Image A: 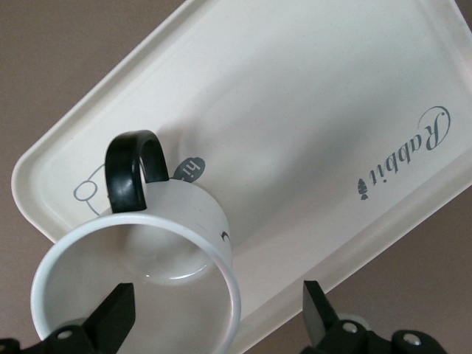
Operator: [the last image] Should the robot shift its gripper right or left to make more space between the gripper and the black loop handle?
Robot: right
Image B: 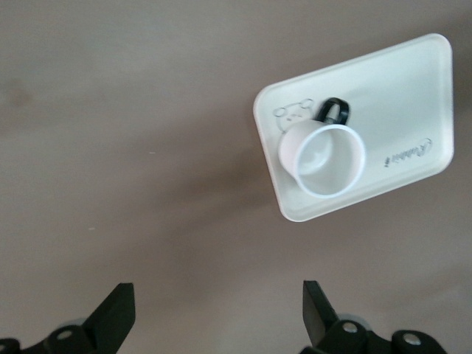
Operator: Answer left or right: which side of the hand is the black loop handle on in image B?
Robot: right
